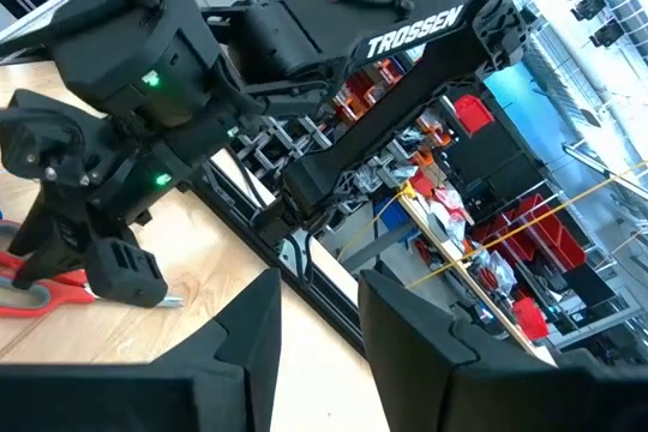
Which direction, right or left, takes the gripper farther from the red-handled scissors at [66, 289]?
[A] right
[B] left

[A] right

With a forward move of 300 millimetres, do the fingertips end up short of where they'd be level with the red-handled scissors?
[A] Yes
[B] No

[B] No

